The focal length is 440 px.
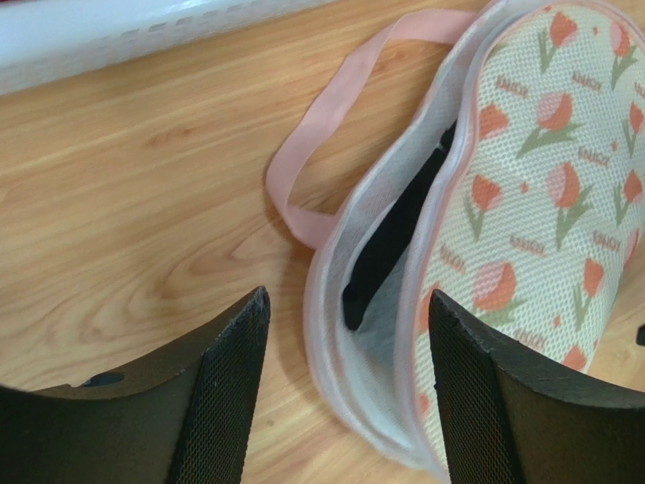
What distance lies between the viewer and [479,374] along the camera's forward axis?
9.0 centimetres

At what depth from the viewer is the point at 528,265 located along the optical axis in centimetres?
21.7

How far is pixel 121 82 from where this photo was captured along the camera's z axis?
0.221 m

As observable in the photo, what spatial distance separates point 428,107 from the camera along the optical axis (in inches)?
10.48

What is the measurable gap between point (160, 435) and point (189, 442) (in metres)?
0.014

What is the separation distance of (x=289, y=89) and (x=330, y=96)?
0.025 m

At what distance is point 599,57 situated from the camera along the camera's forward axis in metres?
0.265

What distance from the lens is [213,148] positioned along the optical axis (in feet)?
0.765

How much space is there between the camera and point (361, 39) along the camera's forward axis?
271mm

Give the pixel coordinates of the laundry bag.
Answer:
[545, 202]

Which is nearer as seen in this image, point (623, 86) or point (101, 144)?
point (101, 144)

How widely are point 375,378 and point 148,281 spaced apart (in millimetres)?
123

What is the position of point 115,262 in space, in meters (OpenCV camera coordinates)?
(-0.098, 0.010, 0.212)

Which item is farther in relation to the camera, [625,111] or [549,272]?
[625,111]

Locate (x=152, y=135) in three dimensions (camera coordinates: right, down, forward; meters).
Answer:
(-0.084, -0.053, 0.223)

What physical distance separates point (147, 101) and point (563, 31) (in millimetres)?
245

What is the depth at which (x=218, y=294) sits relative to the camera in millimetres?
226

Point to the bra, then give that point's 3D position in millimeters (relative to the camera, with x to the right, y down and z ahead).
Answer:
[389,242], at (36, 0, 234)

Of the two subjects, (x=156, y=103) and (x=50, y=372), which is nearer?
(x=50, y=372)
